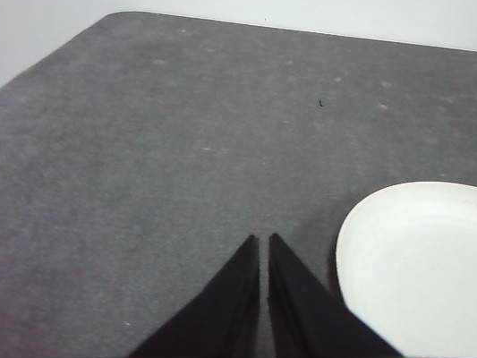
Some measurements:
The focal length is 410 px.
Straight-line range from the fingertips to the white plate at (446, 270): 0.212 m.
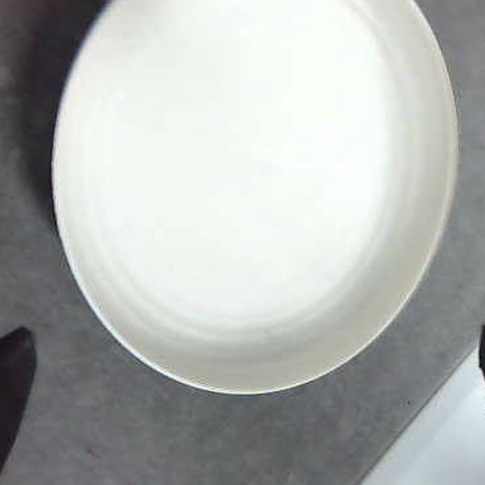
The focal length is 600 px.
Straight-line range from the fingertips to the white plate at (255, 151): 0.174 m.
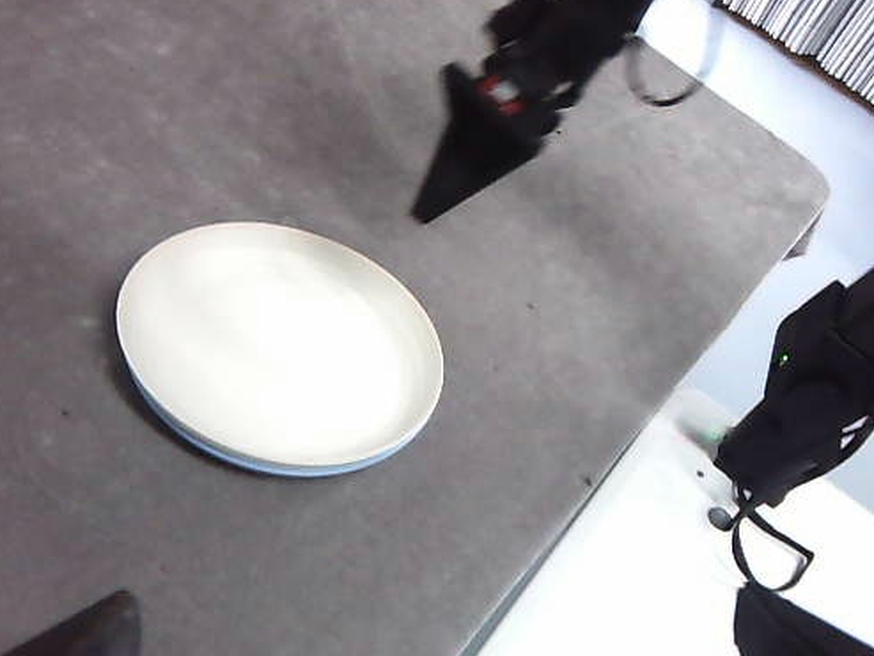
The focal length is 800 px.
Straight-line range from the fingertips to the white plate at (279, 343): 0.432 m.
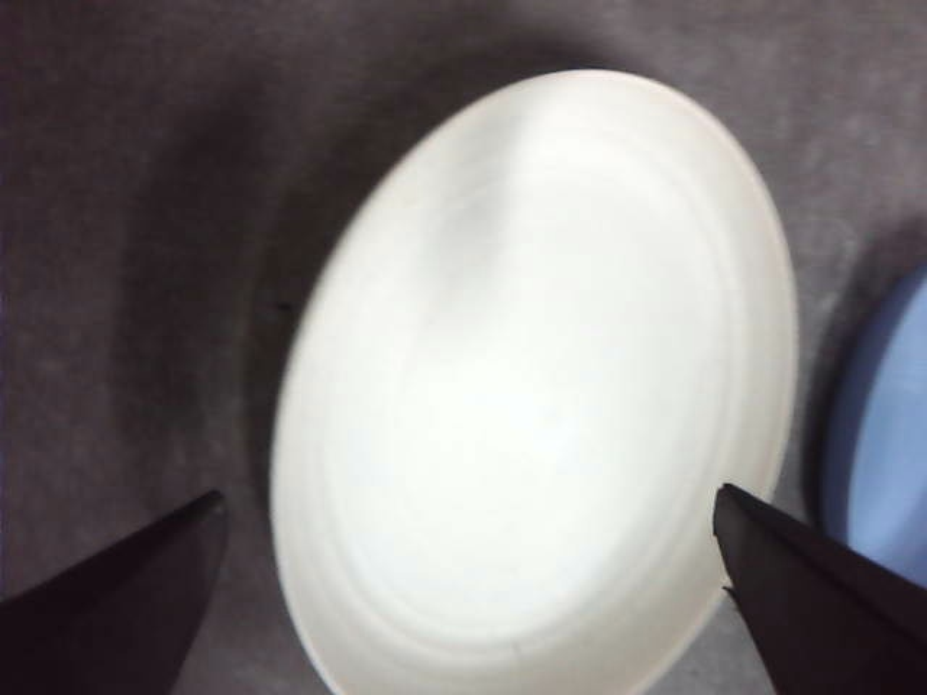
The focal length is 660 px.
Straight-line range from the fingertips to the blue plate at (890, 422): 0.322 m.
